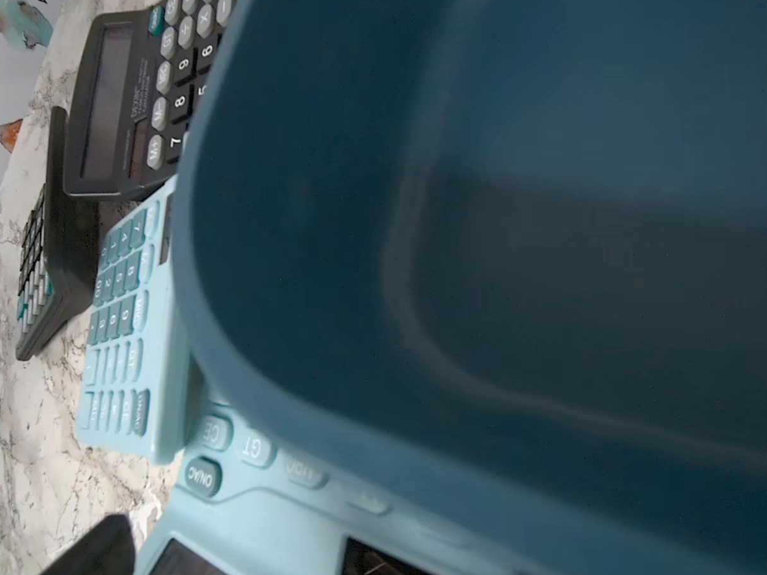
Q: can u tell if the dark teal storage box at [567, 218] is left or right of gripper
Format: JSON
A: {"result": "right"}
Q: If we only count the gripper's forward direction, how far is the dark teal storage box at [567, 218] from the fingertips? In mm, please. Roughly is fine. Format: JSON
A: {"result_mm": 46}
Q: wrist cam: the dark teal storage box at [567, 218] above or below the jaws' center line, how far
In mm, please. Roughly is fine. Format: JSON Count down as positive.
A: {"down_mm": -56}
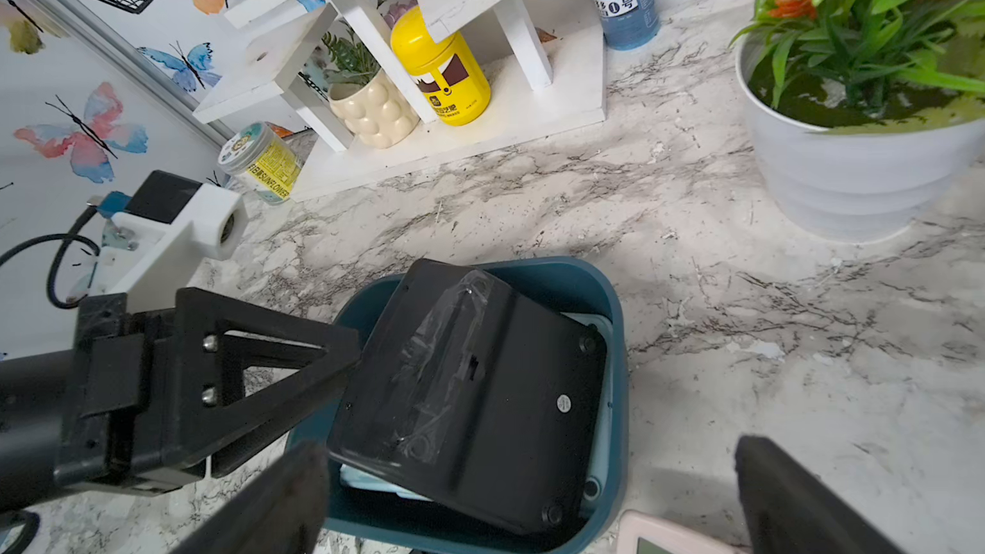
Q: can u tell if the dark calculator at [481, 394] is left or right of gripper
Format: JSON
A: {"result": "left"}
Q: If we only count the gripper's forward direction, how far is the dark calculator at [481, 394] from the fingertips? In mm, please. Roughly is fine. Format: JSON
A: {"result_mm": 109}
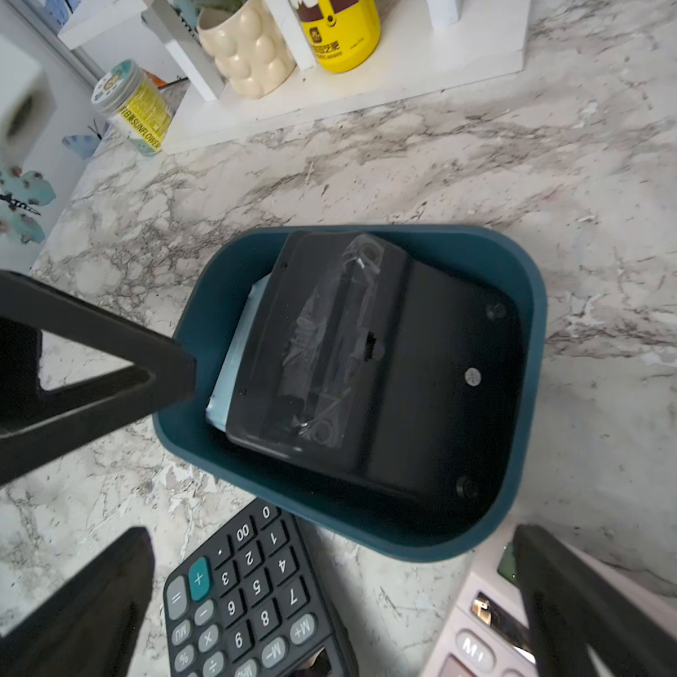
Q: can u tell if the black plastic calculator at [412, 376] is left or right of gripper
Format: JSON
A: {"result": "right"}
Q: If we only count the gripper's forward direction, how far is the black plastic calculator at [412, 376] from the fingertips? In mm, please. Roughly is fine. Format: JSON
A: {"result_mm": 98}
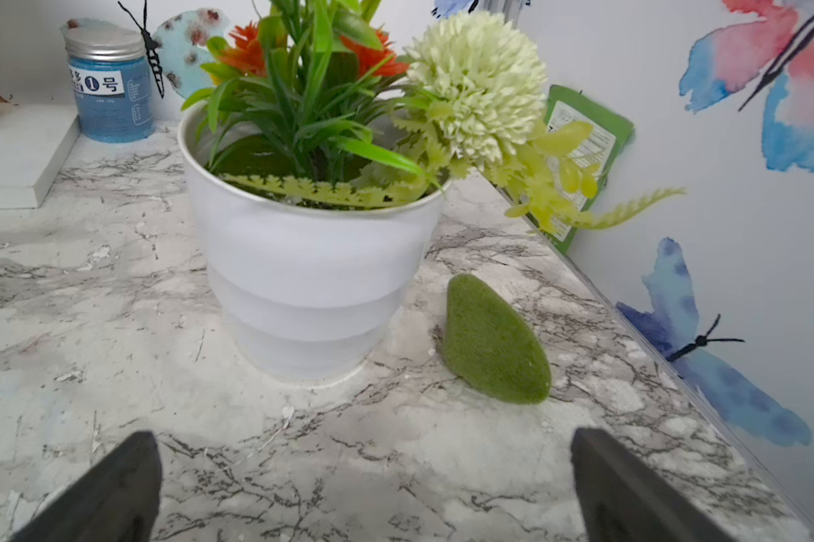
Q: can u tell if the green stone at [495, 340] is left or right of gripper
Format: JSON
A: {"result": "right"}
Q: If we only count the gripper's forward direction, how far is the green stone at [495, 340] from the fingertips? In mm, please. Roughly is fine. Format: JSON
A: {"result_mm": 120}
